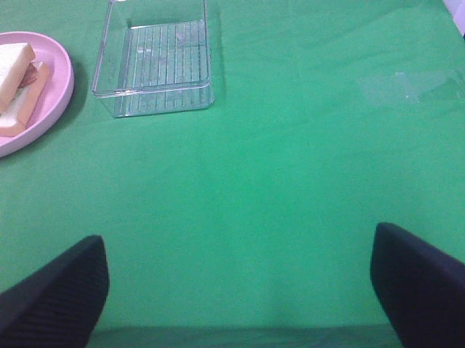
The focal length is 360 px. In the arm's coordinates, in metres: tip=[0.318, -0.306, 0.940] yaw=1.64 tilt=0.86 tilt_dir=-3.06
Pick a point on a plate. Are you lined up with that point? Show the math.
Plate: pixel (55, 96)
Spot straight below the gripper: (229, 317)
Offset right in the image ≈ -0.219 m
Offset up in the image ≈ 0.260 m
Image right, in the arm's axes = (cos(yaw), sin(yaw)) = (cos(1.64), sin(1.64)) = (-0.069, 0.998)
Image up, in the arm's axes = (-sin(yaw), cos(yaw)) = (-0.998, -0.069)
Move = offset right × image right + offset up × image up = -0.219 × (-0.069, 0.998) + 0.260 × (-0.998, -0.069) = (-0.244, -0.237) m
Goal = tip + move = (0.318, -0.306) + (-0.244, -0.237) = (0.074, -0.543) m
Distance to move = √((-0.244)² + (-0.237)²) = 0.340 m
Lined up (within 0.02 m)? 0.340 ≥ 0.02, so no
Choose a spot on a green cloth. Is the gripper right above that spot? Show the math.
Green cloth: pixel (236, 209)
Spot straight below the gripper: (229, 317)
Offset right in the image ≈ 0.007 m
Offset up in the image ≈ 0.098 m
Image right, in the arm's axes = (cos(yaw), sin(yaw)) = (cos(1.64), sin(1.64)) = (-0.069, 0.998)
Image up, in the arm's axes = (-sin(yaw), cos(yaw)) = (-0.998, -0.069)
Move = offset right × image right + offset up × image up = 0.007 × (-0.069, 0.998) + 0.098 × (-0.998, -0.069) = (-0.098, 0.000) m
Goal = tip + move = (0.318, -0.306) + (-0.098, 0.000) = (0.220, -0.306) m
Distance to move = √((-0.098)² + 0.000²) = 0.098 m
Lined up (within 0.02 m)? 0.098 ≥ 0.02, so no
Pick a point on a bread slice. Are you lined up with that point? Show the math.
Bread slice: pixel (13, 119)
Spot straight below the gripper: (229, 317)
Offset right in the image ≈ -0.245 m
Offset up in the image ≈ 0.208 m
Image right, in the arm's axes = (cos(yaw), sin(yaw)) = (cos(1.64), sin(1.64)) = (-0.069, 0.998)
Image up, in the arm's axes = (-sin(yaw), cos(yaw)) = (-0.998, -0.069)
Move = offset right × image right + offset up × image up = -0.245 × (-0.069, 0.998) + 0.208 × (-0.998, -0.069) = (-0.191, -0.259) m
Goal = tip + move = (0.318, -0.306) + (-0.191, -0.259) = (0.127, -0.565) m
Distance to move = √((-0.191)² + (-0.259)²) = 0.322 m
Lined up (within 0.02 m)? 0.322 ≥ 0.02, so no
